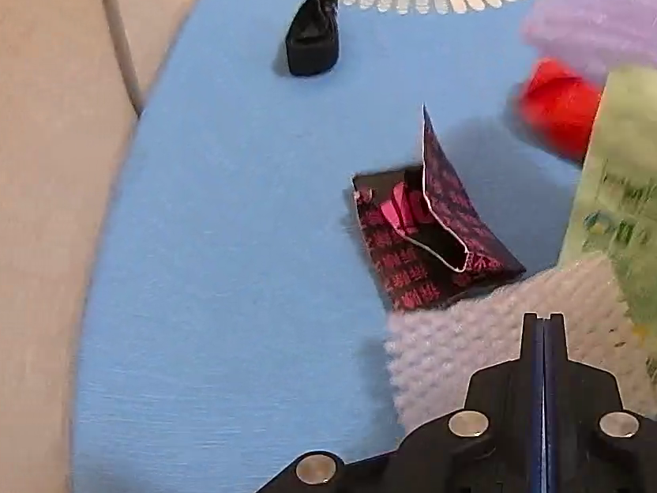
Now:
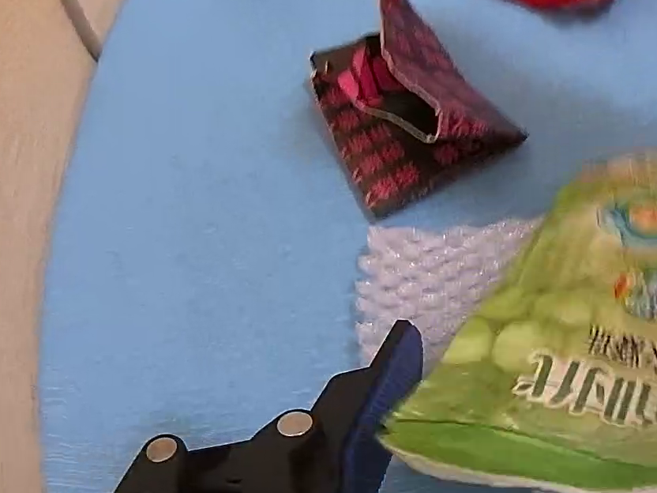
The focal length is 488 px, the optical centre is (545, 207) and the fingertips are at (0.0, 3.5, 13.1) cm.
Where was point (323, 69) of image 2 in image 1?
[366, 194]
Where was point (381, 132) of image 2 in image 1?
[410, 253]
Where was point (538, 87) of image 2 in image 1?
[545, 228]
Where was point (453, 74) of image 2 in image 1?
[478, 214]
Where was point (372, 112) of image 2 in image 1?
[409, 240]
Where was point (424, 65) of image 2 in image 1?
[459, 208]
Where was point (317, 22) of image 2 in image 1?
[353, 133]
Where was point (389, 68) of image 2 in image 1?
[428, 207]
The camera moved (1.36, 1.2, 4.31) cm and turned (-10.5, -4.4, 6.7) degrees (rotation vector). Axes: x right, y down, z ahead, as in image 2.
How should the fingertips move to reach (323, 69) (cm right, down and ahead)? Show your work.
Match in image 1: (366, 194)
Lens distortion: too large to triangulate
Depth ≈ 14.9 cm
Right of the camera ≈ -7.5 cm
Down from the camera ≈ -4.7 cm
From the fingertips = (right, down, depth) − fingertips = (-7.5, -4.7, 14.9) − (0.0, 3.5, 13.1) = (-7.5, -8.2, 1.8) cm
If I closed now, would that point be between the fingertips? no
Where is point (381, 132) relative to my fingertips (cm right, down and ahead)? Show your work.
Match in image 1: (410, 253)
Lens distortion: small
Without the rotation = (410, 253) rotated by (10.5, 4.4, -6.7) degrees = (451, 176)
Disparity in x = 451 − 381 = 70 px
Pixels from centre = 451 − 545 = -94 px
Depth = (focal length × move right − pixels from centre × move ahead) ÷ disparity = (488 × 1.36 − (-94) × 4.31) ÷ 70 = (663.68 − (-405.14)) ÷ 70 = 1068.82 ÷ 70 = 15.3 cm
Right of the camera ≈ -5.4 cm
Down from the camera ≈ -2.5 cm
From the fingertips = (right, down, depth) − fingertips = (-5.4, -2.5, 15.3) − (0.0, 3.5, 13.1) = (-5.4, -6.0, 2.2) cm
If I closed now, would that point be between the fingertips? no
